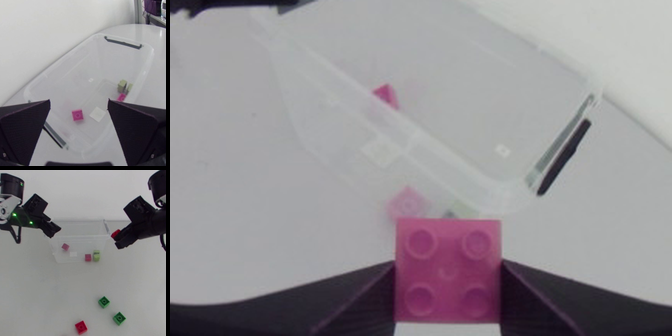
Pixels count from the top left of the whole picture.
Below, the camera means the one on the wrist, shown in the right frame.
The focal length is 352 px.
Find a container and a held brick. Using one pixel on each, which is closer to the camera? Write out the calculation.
Container: at (482, 99), depth ≈ 37.9 cm
Held brick: at (447, 271), depth ≈ 9.6 cm
Depths: 9.6 < 37.9
Closer to the camera: held brick
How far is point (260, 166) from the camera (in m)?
0.359
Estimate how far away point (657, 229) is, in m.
0.433
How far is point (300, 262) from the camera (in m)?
0.311
